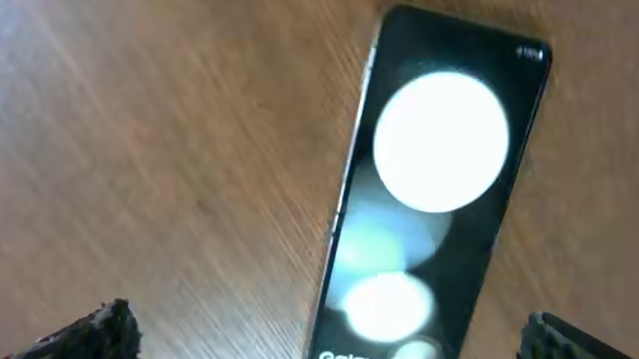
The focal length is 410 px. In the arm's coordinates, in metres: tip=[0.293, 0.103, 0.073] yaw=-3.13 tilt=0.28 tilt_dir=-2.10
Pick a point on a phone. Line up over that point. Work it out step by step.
Phone: at (457, 72)
Where the gripper would land: (306, 219)
Error right in the image ≈ 0.064 m
Error up in the image ≈ 0.063 m
Image right, in the arm's axes = (cos(yaw), sin(yaw)) = (cos(-3.13), sin(-3.13)) = (-1.000, -0.012)
Image up, in the arm's axes = (-sin(yaw), cos(yaw)) = (0.012, -1.000)
Move = error right × image right + error up × image up = 0.064 × (-1.000, -0.012) + 0.063 × (0.012, -1.000) = (-0.063, -0.064) m
Goal = tip + move = (0.293, 0.103) + (-0.063, -0.064) = (0.230, 0.039) m
Distance to move = √((-0.063)² + (-0.064)²) = 0.090 m
Lined up before moving (within 0.02 m)? 0.090 ≥ 0.02, so no
